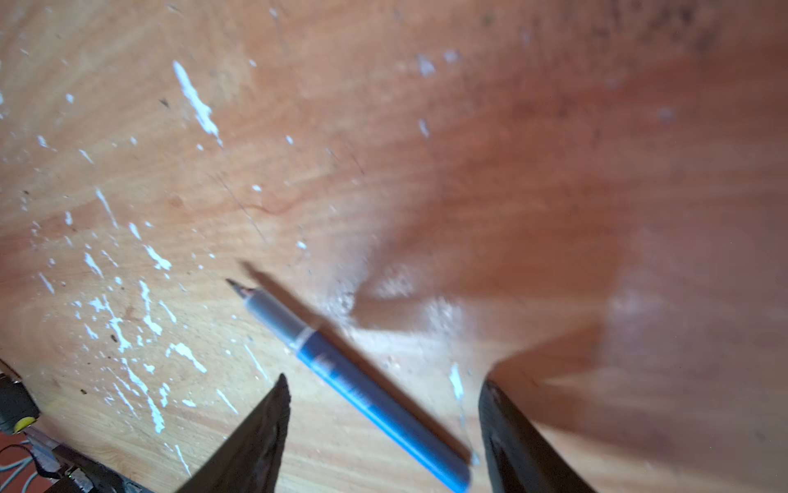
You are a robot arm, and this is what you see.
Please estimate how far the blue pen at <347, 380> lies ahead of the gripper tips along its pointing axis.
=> Roughly 1.3 cm ahead of the tips.
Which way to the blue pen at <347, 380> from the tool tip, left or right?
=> Left, as far as I can tell.
